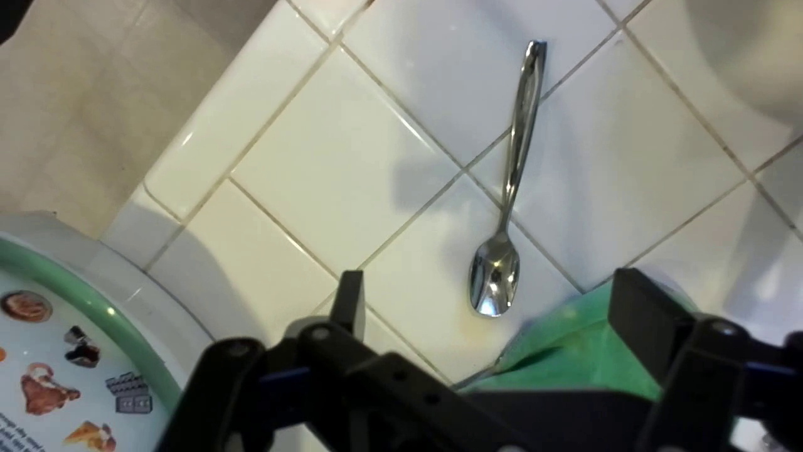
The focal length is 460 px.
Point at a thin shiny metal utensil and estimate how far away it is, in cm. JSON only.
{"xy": [494, 264], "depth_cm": 28.7}
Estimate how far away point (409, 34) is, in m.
0.26
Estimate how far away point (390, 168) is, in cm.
28.1
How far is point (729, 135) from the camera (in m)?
0.25
